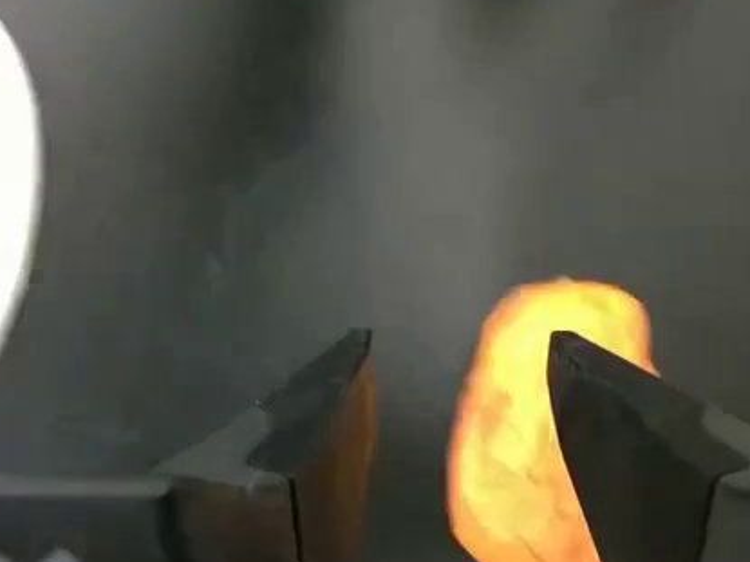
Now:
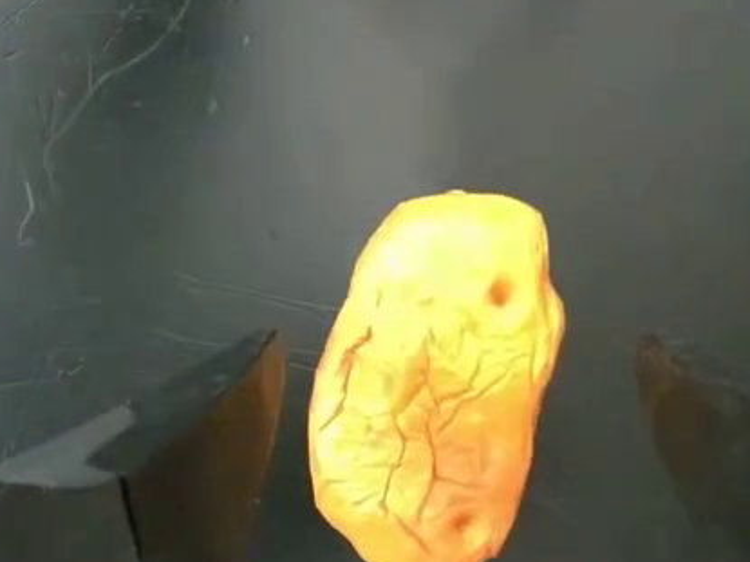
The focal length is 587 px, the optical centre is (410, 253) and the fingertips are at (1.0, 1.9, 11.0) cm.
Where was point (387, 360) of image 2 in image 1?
[519, 419]
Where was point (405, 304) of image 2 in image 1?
[530, 380]
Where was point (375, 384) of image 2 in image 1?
[510, 437]
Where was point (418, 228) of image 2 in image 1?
[536, 314]
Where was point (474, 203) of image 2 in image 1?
[581, 291]
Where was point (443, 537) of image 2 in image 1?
out of view
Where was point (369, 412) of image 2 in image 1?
[504, 459]
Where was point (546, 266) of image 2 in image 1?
[649, 351]
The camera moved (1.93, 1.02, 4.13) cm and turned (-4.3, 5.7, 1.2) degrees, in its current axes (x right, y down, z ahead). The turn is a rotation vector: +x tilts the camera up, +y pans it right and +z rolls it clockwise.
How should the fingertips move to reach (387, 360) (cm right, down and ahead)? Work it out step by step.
Match in image 1: (519, 419)
Lens distortion: small
With the camera's turn undone = (519, 419) rotated by (4.3, -5.7, -1.2) degrees = (461, 369)
Shift in x = 461 - 387 = 74 px
Pixels from centre = 461 - 410 = 51 px
Depth = (focal length * move right - pixels from centre * move ahead) / shift = (587 * 1.93 - 51 * 4.13) / 74 = (1132.91 - 210.63) / 74 = 922.28 / 74 = 12.5 cm
Right of the camera = (x - centre x) * depth / focal length = (387 - 410) * 12.5 / 587 = -0.5 cm
Down from the camera = (y - centre y) * depth / focal length = (360 - 253) * 12.5 / 587 = 2.3 cm
Offset = (right, down, depth) - fingertips = (-0.5, 2.3, 12.5) - (1.0, 1.9, 11.0) = (-1.5, 0.4, 1.5) cm
If I closed now, would that point be between the fingertips? maybe
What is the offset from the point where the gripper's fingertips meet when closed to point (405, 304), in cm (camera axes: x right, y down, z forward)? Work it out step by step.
Match in image 1: (530, 380)
Lens distortion: small
With the camera's turn undone = (530, 380) rotated by (4.3, -5.7, -1.2) degrees = (471, 331)
Shift in x = 471 - 405 = 66 px
Pixels from centre = 471 - 410 = 61 px
Depth = (focal length * move right - pixels from centre * move ahead) / shift = (587 * 1.93 - 61 * 4.13) / 66 = (1132.91 - 251.93) / 66 = 880.98 / 66 = 13.3 cm
Right of the camera = (x - centre x) * depth / focal length = (405 - 410) * 13.3 / 587 = -0.1 cm
Down from the camera = (y - centre y) * depth / focal length = (304 - 253) * 13.3 / 587 = 1.2 cm
Offset = (right, down, depth) - fingertips = (-0.1, 1.2, 13.3) - (1.0, 1.9, 11.0) = (-1.1, -0.7, 2.3) cm
If I closed now, would that point be between the fingertips? no
